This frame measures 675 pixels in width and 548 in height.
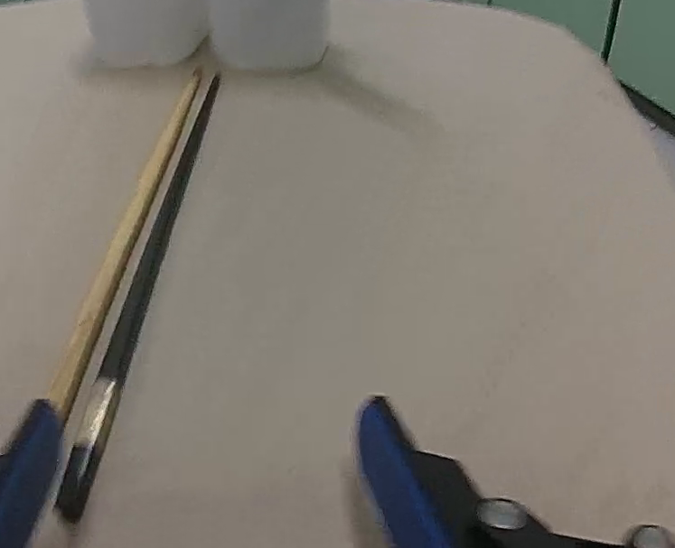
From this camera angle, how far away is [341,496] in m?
0.132

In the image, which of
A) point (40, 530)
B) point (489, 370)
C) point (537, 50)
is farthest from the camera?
point (537, 50)

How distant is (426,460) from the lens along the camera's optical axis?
0.318 ft

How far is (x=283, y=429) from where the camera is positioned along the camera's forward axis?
0.474 feet

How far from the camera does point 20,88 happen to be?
28.3 cm

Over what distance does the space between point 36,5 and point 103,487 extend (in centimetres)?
45.2

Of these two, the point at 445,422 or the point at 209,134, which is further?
the point at 209,134

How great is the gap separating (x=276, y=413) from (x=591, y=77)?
0.303 meters

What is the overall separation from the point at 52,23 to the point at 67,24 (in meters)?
0.020

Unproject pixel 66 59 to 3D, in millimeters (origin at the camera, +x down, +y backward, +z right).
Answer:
(-142, -311, -171)

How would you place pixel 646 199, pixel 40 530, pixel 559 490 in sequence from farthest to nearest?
pixel 646 199 → pixel 559 490 → pixel 40 530

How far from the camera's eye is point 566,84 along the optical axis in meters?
0.309

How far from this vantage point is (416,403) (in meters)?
0.153

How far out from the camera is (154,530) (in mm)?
121

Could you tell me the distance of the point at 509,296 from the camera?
0.184 m

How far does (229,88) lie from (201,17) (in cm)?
6.0

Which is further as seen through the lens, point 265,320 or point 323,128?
point 323,128

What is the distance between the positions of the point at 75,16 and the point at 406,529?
43.3 cm

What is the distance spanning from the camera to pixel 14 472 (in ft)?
0.256

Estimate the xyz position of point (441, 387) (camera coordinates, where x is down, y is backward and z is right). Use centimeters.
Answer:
(3.2, -15.7, 3.1)

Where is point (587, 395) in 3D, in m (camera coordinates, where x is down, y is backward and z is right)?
(0.037, -0.157, 0.079)

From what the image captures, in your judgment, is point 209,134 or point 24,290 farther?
point 209,134
